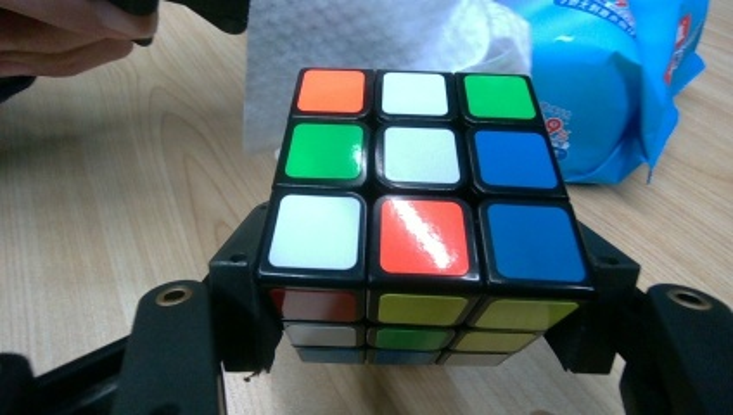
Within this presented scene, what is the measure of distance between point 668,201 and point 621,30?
90mm

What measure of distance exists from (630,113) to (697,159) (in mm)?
83

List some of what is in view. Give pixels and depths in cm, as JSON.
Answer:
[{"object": "scrambled puzzle cube", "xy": [415, 208], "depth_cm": 6.1}, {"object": "crumpled white wet wipe", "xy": [362, 42], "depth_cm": 10.2}]

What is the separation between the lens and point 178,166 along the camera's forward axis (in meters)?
0.19

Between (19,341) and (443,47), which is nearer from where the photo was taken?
(443,47)

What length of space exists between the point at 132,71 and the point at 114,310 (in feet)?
0.55

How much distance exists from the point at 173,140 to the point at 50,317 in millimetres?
100

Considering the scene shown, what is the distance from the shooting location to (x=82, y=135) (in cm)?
20.6

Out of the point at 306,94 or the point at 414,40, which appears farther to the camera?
the point at 414,40

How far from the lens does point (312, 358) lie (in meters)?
0.09

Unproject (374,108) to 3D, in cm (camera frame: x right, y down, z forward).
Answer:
(0.2, -2.0, 7.5)

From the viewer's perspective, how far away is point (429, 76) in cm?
8.0

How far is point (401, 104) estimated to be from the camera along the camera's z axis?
0.07 m

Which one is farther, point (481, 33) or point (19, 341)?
point (19, 341)

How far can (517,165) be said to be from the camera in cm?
6.7

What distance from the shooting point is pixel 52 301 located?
0.15m

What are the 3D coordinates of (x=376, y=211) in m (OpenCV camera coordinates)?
(0.002, 0.001, 0.061)

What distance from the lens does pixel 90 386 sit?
57 mm
